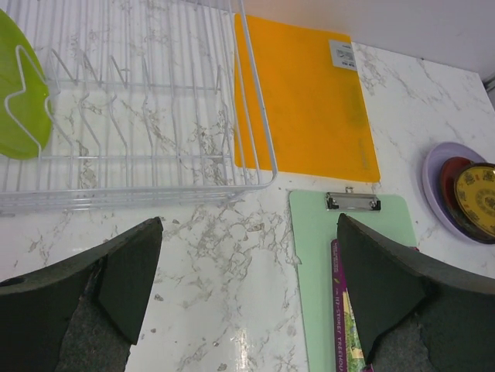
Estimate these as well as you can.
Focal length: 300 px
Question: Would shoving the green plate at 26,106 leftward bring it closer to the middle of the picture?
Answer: no

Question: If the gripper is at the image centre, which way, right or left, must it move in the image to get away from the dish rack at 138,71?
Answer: right

